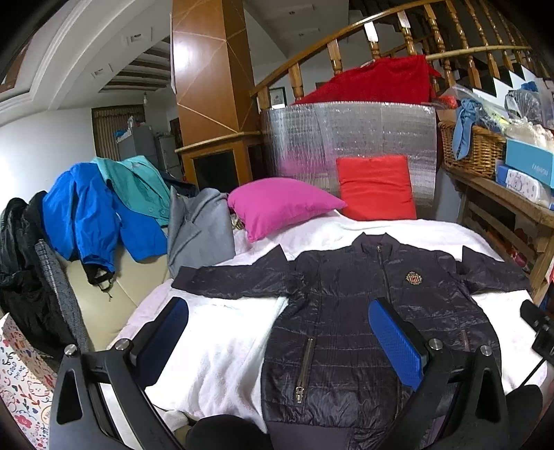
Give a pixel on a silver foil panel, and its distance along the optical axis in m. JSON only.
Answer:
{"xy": [346, 138], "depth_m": 1.031}

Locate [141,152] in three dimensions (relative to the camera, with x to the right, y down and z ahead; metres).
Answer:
(-2.663, -1.672, 3.341)

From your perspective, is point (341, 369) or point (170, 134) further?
point (170, 134)

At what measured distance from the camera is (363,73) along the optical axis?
2.725 feet

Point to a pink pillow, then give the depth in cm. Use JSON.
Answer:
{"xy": [280, 204], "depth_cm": 73.1}

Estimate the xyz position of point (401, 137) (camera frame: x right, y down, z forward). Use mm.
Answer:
(685, -548, 926)

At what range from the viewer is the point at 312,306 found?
0.472 meters

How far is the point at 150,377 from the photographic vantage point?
6.1 centimetres

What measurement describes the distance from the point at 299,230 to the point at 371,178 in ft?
1.713

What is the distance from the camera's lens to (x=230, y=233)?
2.661ft

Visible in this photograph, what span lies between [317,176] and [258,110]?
583 millimetres

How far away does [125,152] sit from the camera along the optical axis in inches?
126.92

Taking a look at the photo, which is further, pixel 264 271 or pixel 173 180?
pixel 173 180

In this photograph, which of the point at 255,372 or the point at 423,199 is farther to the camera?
the point at 423,199

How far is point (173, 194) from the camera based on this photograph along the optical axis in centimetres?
78.6

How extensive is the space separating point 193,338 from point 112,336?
0.286m

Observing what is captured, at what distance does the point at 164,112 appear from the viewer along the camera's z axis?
4063mm

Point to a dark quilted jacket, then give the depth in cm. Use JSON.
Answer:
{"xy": [350, 318], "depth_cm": 41.2}

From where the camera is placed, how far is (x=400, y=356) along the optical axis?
0.068 metres

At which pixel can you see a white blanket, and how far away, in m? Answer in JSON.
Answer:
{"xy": [222, 346], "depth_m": 0.413}

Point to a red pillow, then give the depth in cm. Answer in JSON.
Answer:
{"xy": [376, 187], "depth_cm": 96.5}

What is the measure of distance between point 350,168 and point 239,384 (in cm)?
107.3
